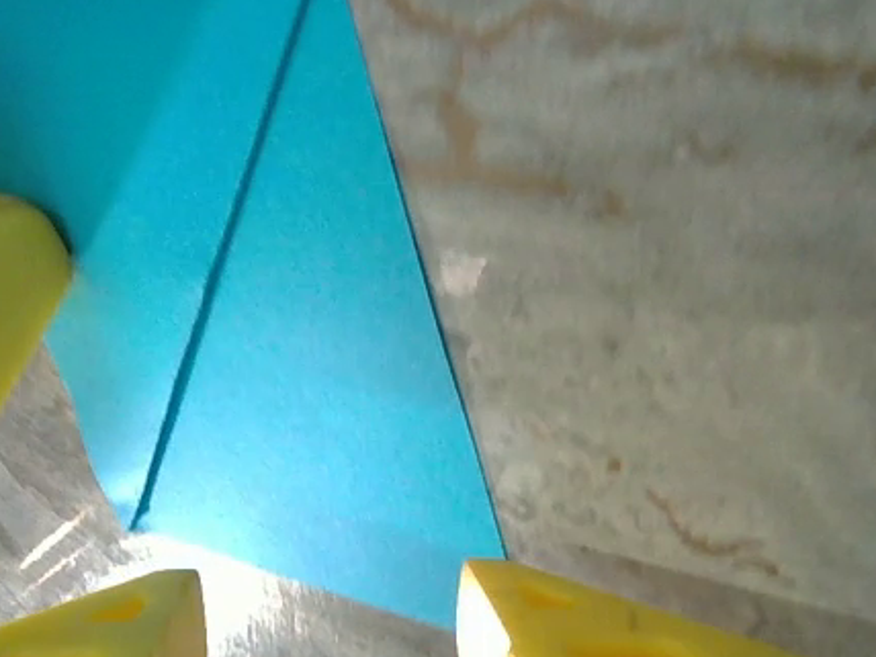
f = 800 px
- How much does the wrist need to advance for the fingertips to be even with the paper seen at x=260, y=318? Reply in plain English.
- Moving straight along its axis, the tool tip reaches the level of the paper seen at x=260, y=318 after 3.5 centimetres.
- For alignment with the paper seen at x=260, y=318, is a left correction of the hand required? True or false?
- True.
